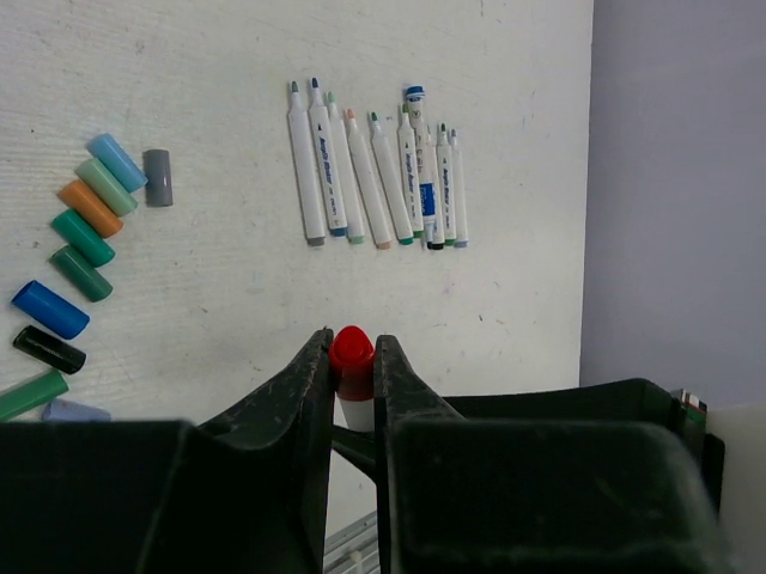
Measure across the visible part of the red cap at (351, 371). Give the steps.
Physical span ≈ 2.4 cm
Edge pixels: (351, 325), (351, 401)
Apparent span = 401 - 325 = 76 px
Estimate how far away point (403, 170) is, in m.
0.401
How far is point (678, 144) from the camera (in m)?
0.636
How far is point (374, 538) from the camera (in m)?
0.429
